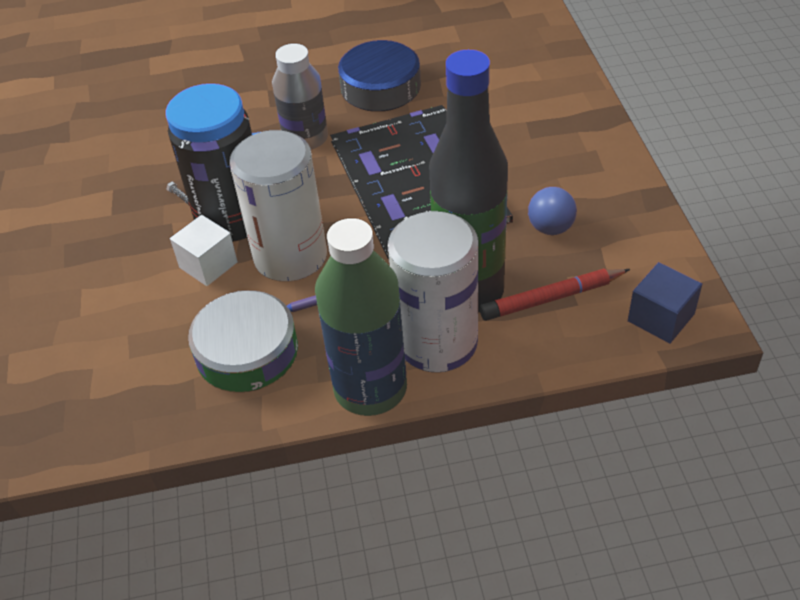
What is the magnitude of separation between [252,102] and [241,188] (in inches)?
10.95

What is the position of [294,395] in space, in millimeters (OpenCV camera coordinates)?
(-84, 76, 783)

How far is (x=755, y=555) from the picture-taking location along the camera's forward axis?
1.477 m

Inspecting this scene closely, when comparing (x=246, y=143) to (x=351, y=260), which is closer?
(x=351, y=260)

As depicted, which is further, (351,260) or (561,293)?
(561,293)

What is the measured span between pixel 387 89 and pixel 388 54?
5.3cm

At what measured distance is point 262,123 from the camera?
1.015m

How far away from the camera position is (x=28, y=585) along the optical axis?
151.4 cm

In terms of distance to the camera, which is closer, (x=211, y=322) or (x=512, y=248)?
(x=211, y=322)

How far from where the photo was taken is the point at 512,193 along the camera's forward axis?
923 mm

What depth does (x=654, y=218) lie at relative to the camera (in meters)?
0.890

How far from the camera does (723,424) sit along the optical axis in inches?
64.30

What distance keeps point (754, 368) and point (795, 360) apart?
996 millimetres

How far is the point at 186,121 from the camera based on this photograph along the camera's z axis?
2.652 ft

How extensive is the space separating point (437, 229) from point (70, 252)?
0.378 m

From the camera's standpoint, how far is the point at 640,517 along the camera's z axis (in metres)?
1.530

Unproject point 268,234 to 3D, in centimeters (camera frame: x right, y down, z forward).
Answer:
(-11.0, -5.5, 81.7)

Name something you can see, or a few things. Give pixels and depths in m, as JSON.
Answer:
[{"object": "can", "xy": [379, 75], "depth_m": 0.999}, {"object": "jar", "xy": [209, 151], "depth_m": 0.814}]
